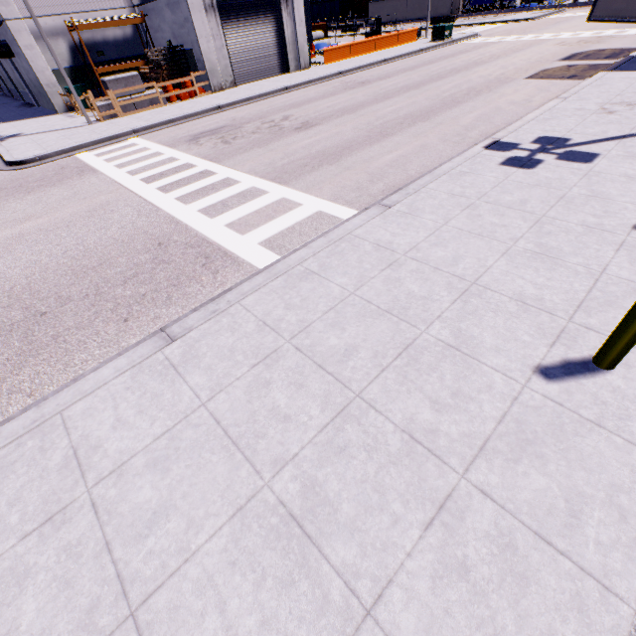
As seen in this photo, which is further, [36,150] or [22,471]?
[36,150]

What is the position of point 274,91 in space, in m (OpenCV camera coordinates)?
(-2.70, -14.11, 19.84)

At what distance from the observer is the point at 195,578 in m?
2.55

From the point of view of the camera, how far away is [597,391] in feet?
10.9

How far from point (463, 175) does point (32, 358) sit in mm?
9277

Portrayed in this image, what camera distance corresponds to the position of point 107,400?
3928 millimetres

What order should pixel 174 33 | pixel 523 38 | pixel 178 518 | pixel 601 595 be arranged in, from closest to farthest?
pixel 601 595, pixel 178 518, pixel 174 33, pixel 523 38

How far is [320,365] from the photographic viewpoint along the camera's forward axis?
13.0 ft

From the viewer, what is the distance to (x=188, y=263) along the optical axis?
655 centimetres

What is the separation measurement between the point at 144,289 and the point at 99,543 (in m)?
4.33

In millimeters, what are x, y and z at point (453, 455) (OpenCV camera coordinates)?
(1286, 1304, 3014)

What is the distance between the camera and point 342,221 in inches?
281

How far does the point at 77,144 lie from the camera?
14.6 meters

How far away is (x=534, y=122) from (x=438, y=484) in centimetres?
1158

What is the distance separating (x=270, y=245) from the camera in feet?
22.0

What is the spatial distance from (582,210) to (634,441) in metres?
4.72

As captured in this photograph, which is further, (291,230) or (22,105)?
(22,105)

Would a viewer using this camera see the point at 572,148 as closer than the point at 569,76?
Yes

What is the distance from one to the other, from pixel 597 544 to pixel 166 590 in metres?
3.37

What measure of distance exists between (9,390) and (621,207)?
34.5 ft

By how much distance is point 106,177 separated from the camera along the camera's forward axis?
11461 millimetres

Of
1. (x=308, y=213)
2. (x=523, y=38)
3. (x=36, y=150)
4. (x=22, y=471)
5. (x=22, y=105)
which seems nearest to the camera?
(x=22, y=471)

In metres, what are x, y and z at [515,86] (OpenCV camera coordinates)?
(8.98, -10.51, 14.47)
